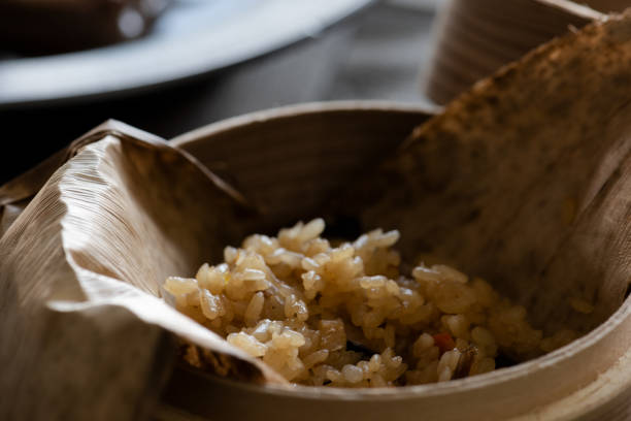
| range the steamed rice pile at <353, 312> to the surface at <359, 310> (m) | 0.002 |
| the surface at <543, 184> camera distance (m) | 0.294 |
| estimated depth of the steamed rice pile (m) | 0.265 |
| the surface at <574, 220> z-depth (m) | 0.283 |
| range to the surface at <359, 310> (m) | 0.263 |
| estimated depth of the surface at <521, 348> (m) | 0.264 |
